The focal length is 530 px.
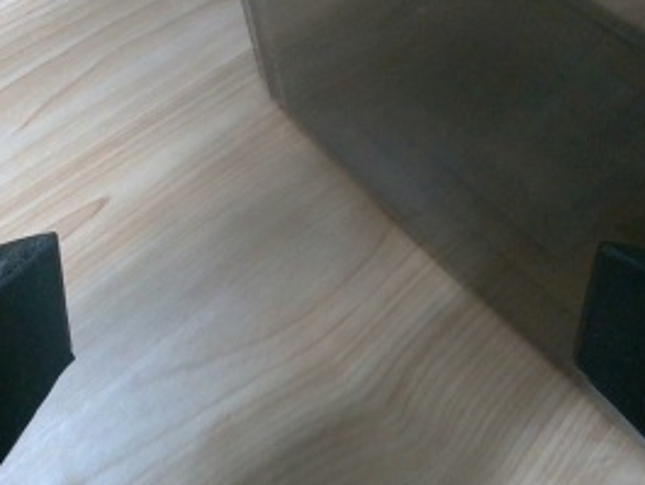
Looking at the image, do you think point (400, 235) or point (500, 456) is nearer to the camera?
point (500, 456)

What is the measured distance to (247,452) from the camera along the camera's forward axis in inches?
5.41

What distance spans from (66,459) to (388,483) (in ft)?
0.28

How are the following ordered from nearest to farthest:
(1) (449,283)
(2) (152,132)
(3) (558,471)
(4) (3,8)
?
(3) (558,471), (1) (449,283), (2) (152,132), (4) (3,8)

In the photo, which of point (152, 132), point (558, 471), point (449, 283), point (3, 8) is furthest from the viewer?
point (3, 8)

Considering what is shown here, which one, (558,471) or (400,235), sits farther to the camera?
(400,235)

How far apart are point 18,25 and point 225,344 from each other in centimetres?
16.1

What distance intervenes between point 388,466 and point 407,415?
1.4cm

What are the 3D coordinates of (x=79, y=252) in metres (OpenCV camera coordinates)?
(-0.077, 0.003, 0.161)

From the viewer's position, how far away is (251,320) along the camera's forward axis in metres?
0.15

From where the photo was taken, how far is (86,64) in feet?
0.64

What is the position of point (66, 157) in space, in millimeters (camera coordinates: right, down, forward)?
(-89, -30, 176)

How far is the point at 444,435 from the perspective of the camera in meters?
0.14

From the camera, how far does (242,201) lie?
0.558 ft

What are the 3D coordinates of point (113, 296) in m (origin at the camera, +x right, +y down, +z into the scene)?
(-0.063, 0.016, 0.155)

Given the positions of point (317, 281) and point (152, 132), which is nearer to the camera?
point (317, 281)

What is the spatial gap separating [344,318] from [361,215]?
0.03m

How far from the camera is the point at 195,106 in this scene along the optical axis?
0.19m

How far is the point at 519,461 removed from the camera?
0.14 m

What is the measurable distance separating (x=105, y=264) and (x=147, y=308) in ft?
0.07

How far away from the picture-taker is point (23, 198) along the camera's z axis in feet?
0.55

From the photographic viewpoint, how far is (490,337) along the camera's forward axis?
153mm
